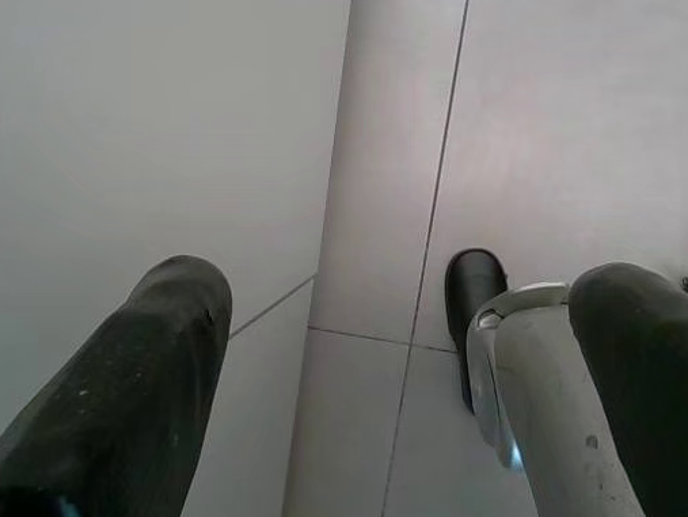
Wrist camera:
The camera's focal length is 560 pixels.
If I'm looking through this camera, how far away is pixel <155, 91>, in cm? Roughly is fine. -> 22
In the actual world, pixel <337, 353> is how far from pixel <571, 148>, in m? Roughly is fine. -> 0.35
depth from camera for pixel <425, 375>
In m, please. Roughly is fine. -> 0.64
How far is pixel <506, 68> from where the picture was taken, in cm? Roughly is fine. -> 60
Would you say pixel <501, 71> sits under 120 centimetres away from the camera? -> Yes
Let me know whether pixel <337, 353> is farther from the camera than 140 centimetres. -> No
